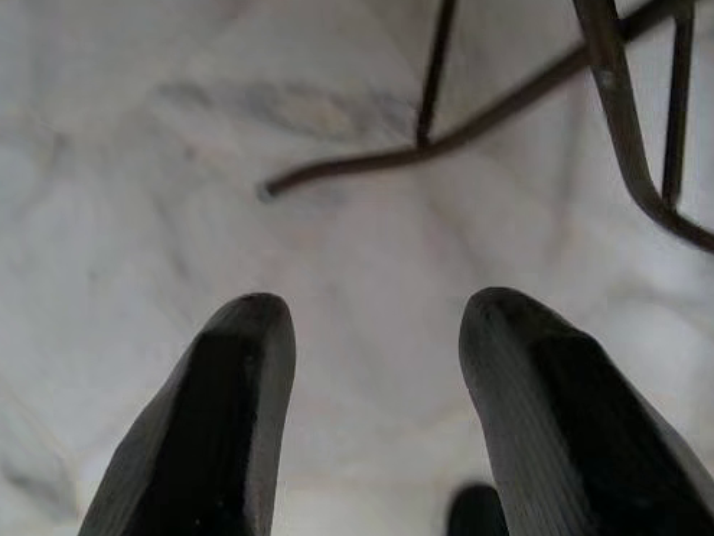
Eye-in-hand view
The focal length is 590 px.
Q1. From this vantage point, how far off is point 444,415?
Options: 446 mm | 646 mm | 308 mm | 936 mm
A1. 646 mm

Q2. Point 127,385 — depth?
Options: 677 mm | 410 mm | 249 mm
A2. 677 mm

Q3. How much further away from here is point 159,36 than point 628,263?
Options: 151 mm | 99 mm
A3. 151 mm

Q4. which is deeper point 538,385 or point 68,84
Options: point 538,385 | point 68,84
A4. point 68,84

Q5. Can you tell how far point 517,103 is from the camera?
Options: 468 mm | 216 mm
A5. 468 mm

